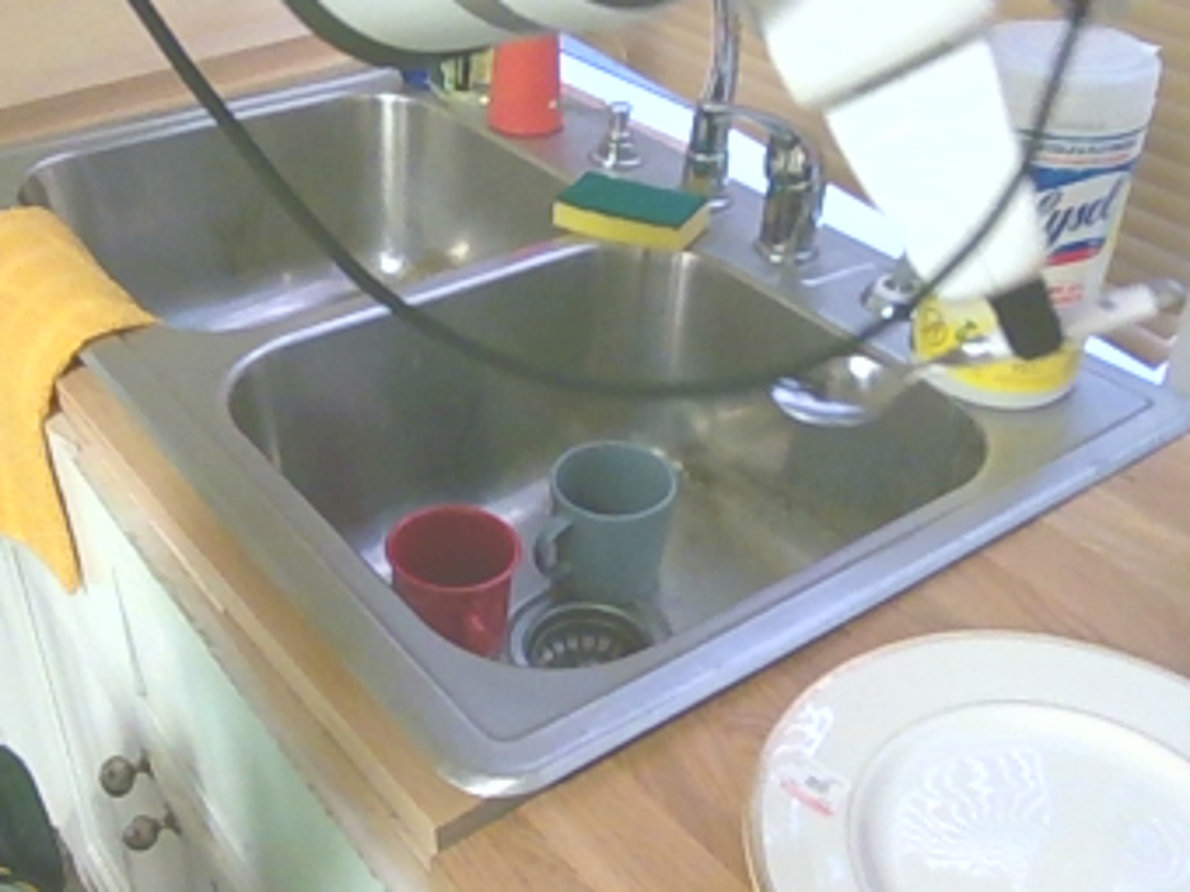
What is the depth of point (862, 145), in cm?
41.8
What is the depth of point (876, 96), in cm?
41.2
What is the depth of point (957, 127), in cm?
41.0
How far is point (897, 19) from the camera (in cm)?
39.9
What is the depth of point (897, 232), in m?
0.432
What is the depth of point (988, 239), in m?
0.429
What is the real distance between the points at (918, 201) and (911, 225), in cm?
0.9
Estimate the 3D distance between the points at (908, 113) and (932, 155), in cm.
1.5
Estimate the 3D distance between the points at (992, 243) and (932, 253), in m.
0.018
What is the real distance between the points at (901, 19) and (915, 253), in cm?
7.4
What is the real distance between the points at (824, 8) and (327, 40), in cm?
16.3
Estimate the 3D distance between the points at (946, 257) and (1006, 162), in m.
0.035
